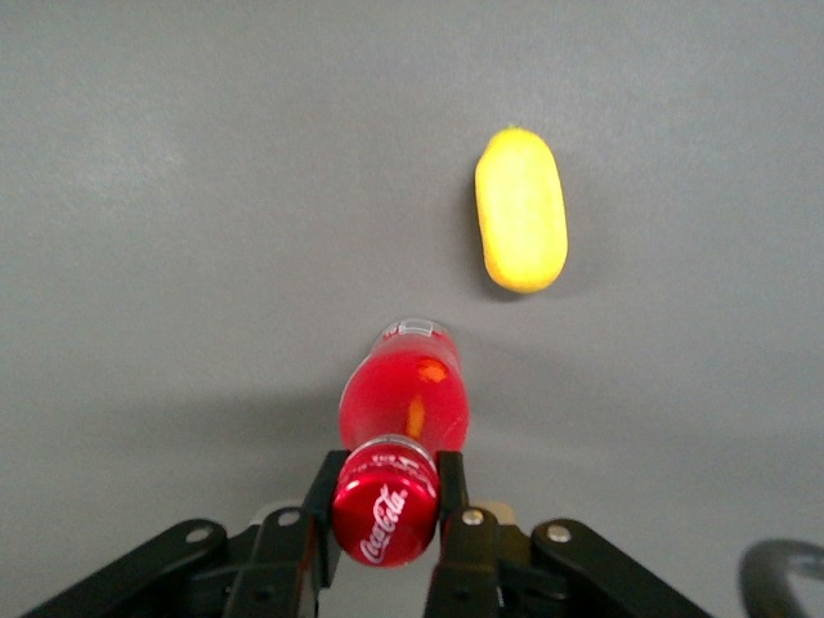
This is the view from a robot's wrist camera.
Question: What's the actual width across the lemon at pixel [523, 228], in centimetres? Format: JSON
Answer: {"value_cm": 4.6}

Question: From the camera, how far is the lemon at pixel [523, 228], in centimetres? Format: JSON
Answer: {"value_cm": 25.7}

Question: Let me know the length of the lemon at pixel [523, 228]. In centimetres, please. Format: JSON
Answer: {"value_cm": 8.9}

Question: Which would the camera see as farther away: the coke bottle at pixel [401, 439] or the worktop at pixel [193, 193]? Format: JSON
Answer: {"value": "worktop"}

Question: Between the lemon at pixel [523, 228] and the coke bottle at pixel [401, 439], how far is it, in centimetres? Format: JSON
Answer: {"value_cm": 16.1}

